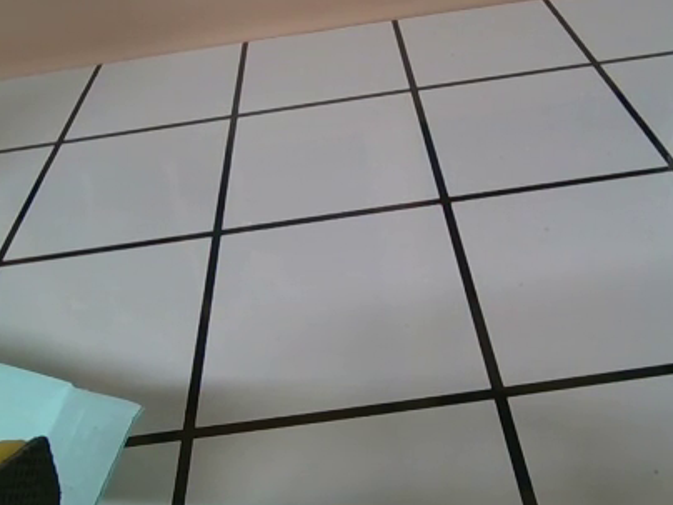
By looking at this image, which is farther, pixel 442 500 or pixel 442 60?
pixel 442 60

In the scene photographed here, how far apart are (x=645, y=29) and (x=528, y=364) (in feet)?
0.85

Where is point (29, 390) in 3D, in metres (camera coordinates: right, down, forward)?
(-0.091, 0.041, 0.198)

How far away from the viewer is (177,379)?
0.758 feet

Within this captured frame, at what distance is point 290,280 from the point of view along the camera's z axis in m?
0.26

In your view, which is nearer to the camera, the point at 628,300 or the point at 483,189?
the point at 628,300

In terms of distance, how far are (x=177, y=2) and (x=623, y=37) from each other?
0.29 metres

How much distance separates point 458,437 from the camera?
0.20m

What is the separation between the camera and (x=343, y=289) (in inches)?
9.91

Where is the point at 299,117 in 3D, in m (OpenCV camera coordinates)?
(-0.020, -0.073, 0.352)

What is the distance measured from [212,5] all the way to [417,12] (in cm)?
14.4

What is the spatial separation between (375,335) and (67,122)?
0.25m

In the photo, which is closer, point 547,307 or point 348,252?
point 547,307

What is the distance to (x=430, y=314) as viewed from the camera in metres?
0.24

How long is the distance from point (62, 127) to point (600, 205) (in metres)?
0.30

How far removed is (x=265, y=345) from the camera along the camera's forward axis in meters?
0.24

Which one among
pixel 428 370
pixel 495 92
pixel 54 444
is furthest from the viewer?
pixel 495 92

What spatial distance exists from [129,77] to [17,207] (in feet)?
0.43

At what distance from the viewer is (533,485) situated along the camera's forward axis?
0.18 meters

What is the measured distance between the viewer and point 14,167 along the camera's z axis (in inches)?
14.00

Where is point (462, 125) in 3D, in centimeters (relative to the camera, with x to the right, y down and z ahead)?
(6.3, -6.3, 32.4)

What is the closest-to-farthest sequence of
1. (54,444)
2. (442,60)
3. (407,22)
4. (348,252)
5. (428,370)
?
(54,444) < (428,370) < (348,252) < (442,60) < (407,22)

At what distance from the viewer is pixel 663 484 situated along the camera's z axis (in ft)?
0.58
